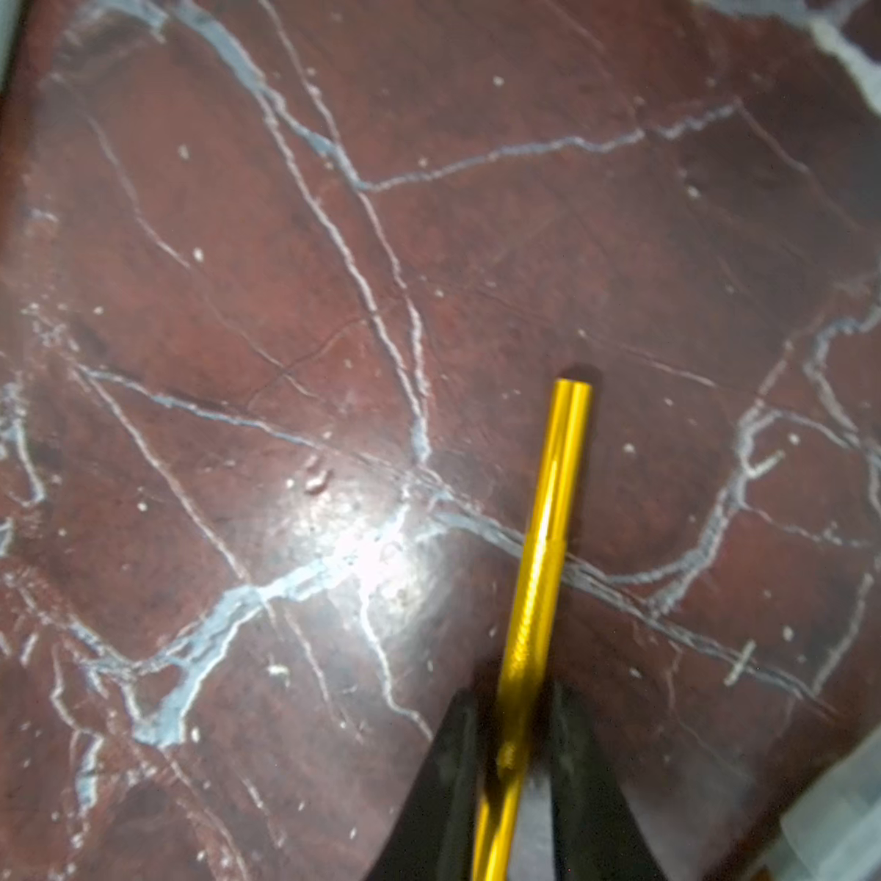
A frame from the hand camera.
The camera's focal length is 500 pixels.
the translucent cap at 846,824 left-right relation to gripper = Right
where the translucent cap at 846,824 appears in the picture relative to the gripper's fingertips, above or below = Below
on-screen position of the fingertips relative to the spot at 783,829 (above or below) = Above
